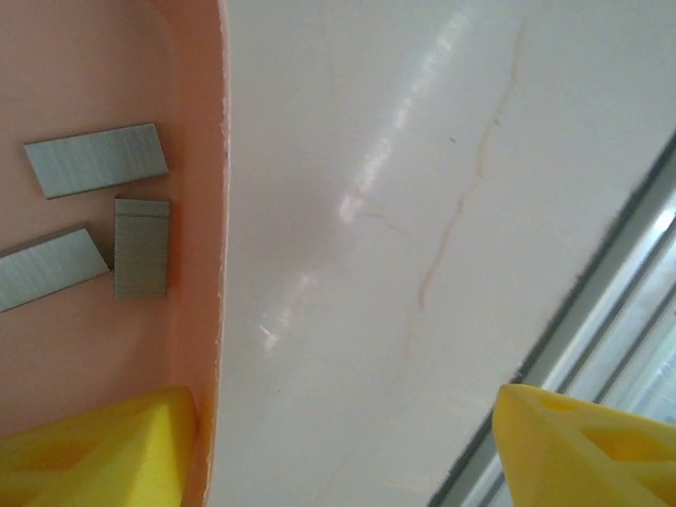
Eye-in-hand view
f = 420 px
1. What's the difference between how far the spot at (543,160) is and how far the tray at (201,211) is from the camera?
36 mm
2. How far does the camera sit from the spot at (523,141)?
140 mm
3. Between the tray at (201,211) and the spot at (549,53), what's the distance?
119 mm
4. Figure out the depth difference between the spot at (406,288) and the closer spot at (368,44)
30 mm
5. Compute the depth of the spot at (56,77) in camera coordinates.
92 mm
